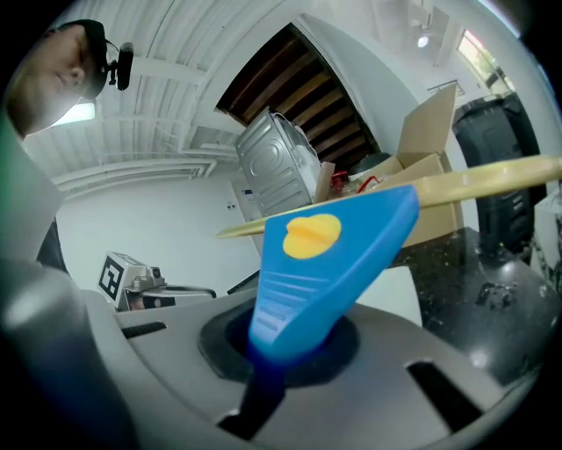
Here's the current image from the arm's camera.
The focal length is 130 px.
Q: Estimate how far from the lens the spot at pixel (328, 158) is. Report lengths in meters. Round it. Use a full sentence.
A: The depth of the spot at pixel (328, 158) is 2.05 meters.
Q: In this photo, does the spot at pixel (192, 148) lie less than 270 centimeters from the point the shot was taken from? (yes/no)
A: yes
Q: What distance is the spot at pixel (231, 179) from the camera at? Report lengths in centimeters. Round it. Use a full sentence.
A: The camera sees the spot at pixel (231, 179) at a depth of 278 centimeters.
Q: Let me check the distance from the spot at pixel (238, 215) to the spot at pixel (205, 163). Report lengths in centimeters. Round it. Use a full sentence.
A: The direct distance between the spot at pixel (238, 215) and the spot at pixel (205, 163) works out to 118 centimeters.
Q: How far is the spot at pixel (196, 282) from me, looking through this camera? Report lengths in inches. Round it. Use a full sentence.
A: The spot at pixel (196, 282) appears at a camera distance of 67 inches.
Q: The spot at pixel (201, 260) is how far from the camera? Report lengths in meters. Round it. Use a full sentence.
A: The spot at pixel (201, 260) lies at roughly 1.87 meters from the camera.
